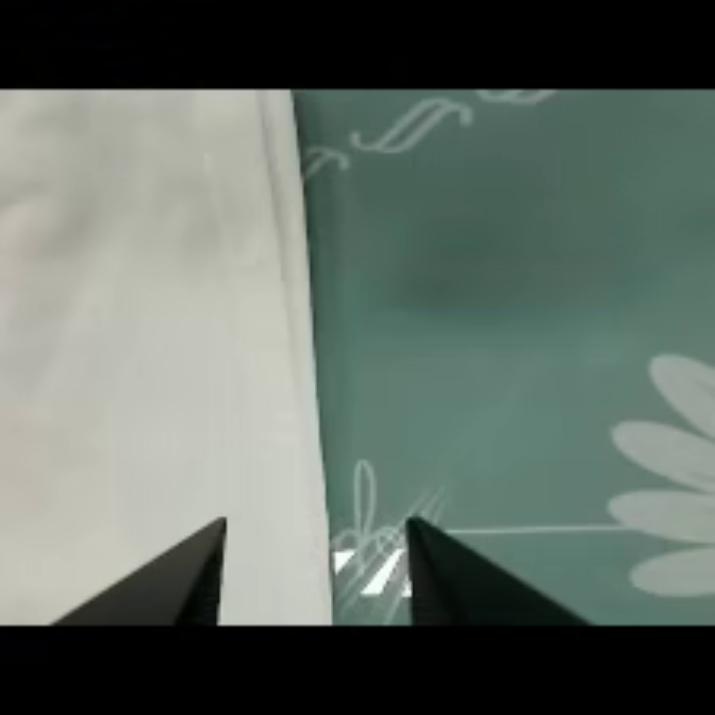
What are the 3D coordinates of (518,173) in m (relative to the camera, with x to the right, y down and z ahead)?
(0.049, -0.053, 0.172)

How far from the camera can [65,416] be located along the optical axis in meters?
0.290

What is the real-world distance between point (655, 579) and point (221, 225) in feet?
0.521

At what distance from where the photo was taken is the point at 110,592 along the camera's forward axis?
0.473ft

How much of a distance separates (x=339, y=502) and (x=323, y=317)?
0.213ft

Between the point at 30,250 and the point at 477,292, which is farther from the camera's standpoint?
the point at 30,250

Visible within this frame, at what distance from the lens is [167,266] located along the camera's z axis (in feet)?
0.793

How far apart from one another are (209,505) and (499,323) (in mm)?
135

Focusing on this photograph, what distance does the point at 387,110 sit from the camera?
0.183 m

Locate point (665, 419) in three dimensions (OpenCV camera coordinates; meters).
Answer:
(0.086, 0.005, 0.177)

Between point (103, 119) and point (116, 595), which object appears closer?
point (116, 595)

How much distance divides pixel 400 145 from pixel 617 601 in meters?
0.138

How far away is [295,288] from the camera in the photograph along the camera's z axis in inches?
8.61

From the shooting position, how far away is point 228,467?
26.2 centimetres

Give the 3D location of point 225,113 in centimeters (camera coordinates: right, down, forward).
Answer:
(-2.4, -8.1, 20.8)

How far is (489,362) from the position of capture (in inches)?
7.68

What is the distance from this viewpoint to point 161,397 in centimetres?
26.5

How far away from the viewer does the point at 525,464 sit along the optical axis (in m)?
0.202

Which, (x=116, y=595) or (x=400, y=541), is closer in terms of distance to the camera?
(x=116, y=595)

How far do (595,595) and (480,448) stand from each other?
2.08 inches

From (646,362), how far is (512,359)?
3.2cm
